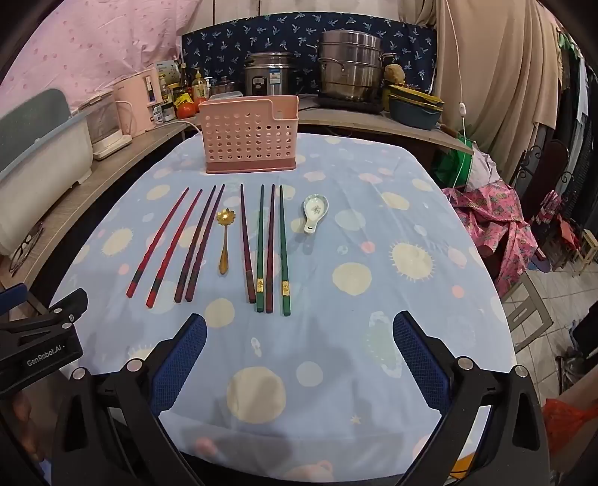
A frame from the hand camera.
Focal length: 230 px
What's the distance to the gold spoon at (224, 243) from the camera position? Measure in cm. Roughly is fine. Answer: 30 centimeters
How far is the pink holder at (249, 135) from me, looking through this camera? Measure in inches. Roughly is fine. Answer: 15 inches
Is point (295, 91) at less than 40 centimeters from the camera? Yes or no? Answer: no
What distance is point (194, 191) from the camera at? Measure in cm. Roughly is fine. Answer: 39 centimeters
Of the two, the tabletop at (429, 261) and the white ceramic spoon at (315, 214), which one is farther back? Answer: the white ceramic spoon
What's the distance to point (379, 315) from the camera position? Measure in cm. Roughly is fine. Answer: 23 centimeters
